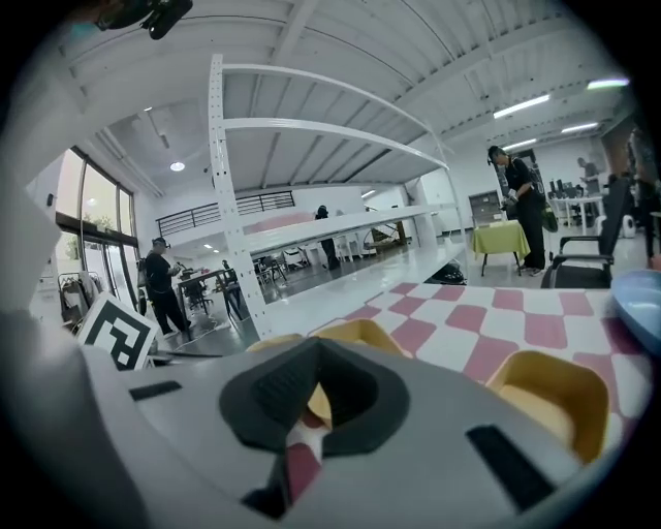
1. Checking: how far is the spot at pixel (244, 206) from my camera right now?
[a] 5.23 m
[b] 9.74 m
[a] 5.23 m
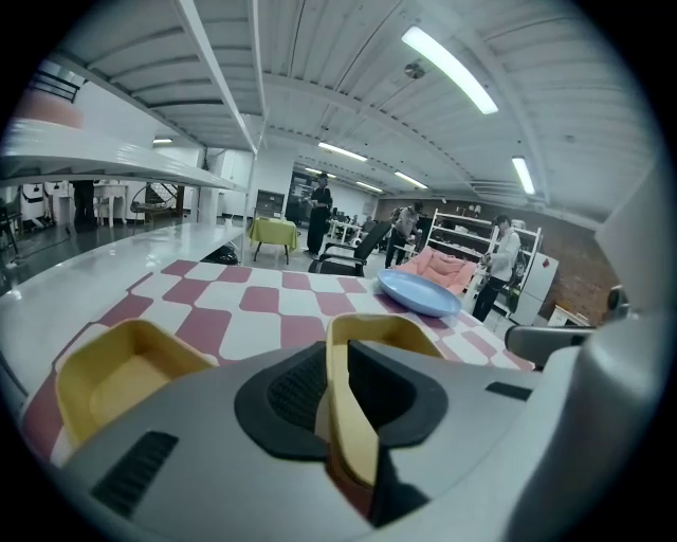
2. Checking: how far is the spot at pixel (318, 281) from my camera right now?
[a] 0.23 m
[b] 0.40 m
[b] 0.40 m
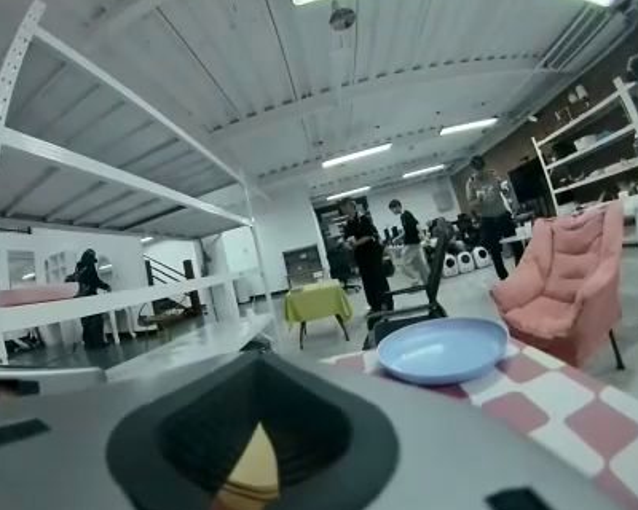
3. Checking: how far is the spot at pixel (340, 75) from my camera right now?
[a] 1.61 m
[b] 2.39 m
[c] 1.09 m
[b] 2.39 m
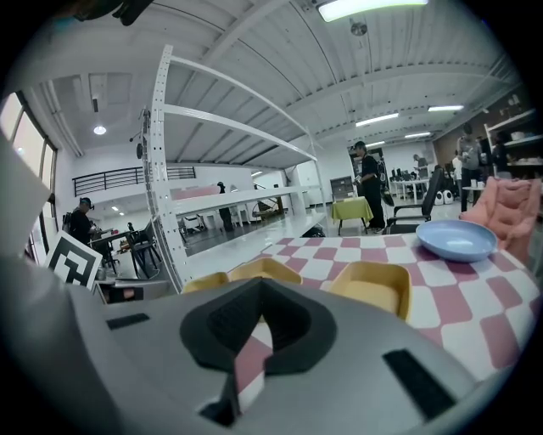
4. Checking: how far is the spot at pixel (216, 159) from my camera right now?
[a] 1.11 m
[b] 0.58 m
[a] 1.11 m
